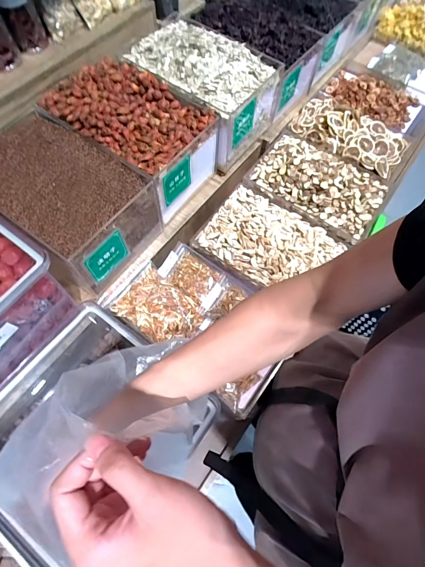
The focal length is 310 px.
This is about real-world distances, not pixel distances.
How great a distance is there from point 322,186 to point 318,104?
0.31 m

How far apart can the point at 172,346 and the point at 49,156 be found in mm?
387

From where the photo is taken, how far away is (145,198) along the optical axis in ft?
1.83

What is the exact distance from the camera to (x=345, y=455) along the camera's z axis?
0.991 feet

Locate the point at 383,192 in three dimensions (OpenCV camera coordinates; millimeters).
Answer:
(402, -213, 737)

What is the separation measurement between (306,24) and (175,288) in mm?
739

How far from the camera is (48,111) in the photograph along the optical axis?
23.68 inches

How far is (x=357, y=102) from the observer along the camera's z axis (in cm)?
89.9

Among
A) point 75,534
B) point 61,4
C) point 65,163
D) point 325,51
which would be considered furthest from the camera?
point 325,51

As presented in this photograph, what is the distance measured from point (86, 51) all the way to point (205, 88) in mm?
272

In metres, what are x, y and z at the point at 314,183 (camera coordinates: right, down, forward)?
(0.228, -0.224, 0.704)

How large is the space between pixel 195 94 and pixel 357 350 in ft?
1.84

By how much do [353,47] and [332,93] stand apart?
22.8 cm

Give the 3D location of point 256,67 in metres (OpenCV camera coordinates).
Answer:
(0.093, -0.458, 0.665)

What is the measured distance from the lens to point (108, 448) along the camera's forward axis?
199 millimetres

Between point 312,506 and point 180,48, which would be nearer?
point 312,506

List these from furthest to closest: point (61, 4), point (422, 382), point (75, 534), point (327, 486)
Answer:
1. point (61, 4)
2. point (327, 486)
3. point (422, 382)
4. point (75, 534)

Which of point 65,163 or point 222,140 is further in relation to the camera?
point 222,140

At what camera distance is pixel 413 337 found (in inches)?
9.53

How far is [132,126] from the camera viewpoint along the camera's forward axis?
0.60 metres

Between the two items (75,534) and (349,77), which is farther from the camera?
(349,77)

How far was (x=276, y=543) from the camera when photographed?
0.40 meters

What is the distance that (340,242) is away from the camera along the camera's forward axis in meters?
0.69
